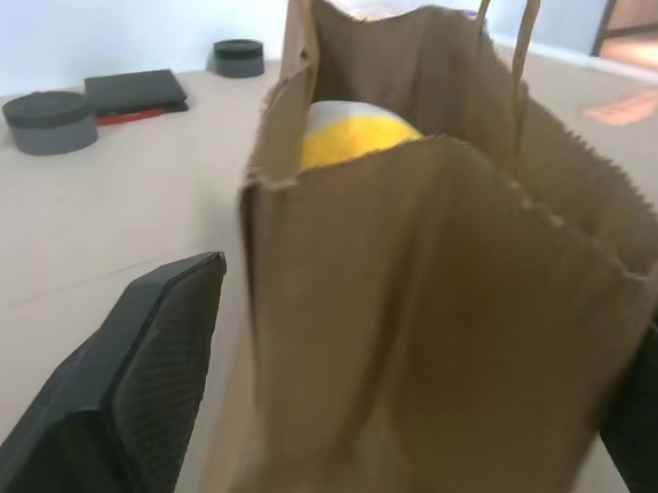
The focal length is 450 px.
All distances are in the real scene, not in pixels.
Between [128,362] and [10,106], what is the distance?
419mm

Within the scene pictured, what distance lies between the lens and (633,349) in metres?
0.066

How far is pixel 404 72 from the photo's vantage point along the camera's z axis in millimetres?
193

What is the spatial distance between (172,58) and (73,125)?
214mm

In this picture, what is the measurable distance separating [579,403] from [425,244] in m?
0.037

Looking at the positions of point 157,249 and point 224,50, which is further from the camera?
point 224,50

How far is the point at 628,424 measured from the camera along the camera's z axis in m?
0.068

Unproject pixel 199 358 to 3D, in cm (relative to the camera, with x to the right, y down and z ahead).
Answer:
(-2.4, 2.1, 8.4)

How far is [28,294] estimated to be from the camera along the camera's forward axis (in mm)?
244

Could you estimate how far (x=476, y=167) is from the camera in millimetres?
75

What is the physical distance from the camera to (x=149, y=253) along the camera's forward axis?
0.895 ft

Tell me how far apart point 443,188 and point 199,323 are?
5.1 centimetres

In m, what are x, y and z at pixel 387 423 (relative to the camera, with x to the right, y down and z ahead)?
(0.013, 0.040, 0.101)

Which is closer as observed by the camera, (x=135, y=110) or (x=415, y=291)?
(x=415, y=291)

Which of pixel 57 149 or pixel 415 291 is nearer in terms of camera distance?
pixel 415 291

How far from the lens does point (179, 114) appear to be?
465 millimetres

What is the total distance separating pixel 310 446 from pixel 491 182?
0.064m

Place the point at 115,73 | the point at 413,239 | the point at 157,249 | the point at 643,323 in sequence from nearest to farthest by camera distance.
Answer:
the point at 643,323 < the point at 413,239 < the point at 157,249 < the point at 115,73

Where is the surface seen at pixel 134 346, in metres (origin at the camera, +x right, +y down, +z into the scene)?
(-0.027, 0.014, 0.062)

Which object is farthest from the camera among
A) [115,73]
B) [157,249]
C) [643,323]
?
[115,73]

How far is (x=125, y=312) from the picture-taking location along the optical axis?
2.69 inches

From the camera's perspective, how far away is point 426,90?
191mm

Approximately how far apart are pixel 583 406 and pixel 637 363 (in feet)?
0.037
